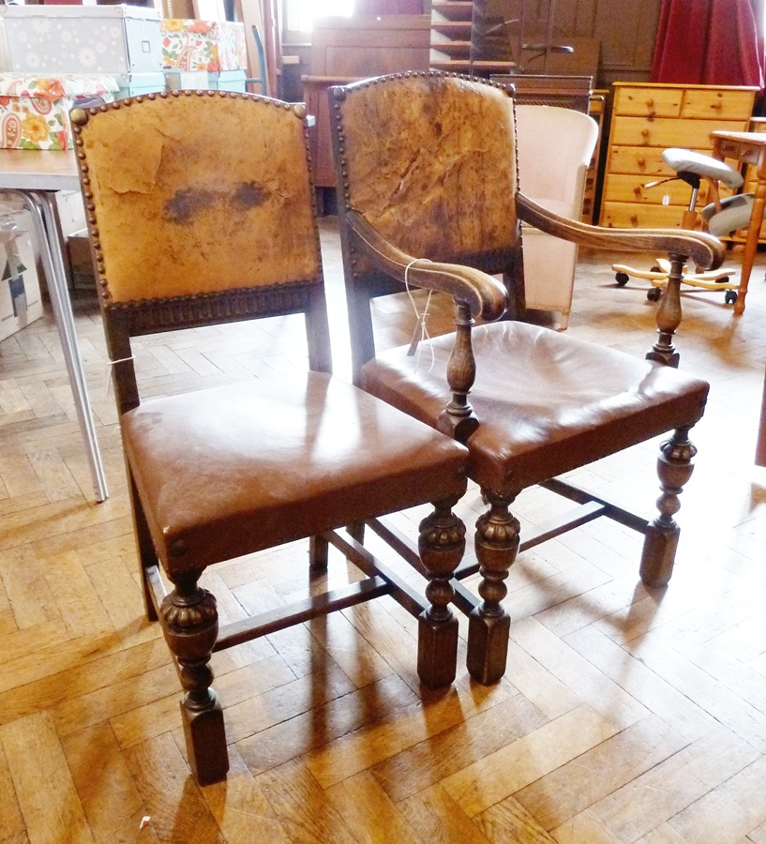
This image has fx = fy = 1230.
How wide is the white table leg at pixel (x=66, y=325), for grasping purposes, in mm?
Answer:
31 mm.
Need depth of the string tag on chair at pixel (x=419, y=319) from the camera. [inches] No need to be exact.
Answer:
90 in.
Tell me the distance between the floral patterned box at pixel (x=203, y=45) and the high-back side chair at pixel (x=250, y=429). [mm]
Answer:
2437 mm.
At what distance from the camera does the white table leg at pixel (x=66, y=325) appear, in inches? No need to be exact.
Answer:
105 in.
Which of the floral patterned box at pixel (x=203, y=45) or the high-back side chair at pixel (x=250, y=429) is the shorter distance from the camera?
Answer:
The high-back side chair.
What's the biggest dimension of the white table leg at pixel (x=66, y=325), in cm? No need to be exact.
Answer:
68 cm.
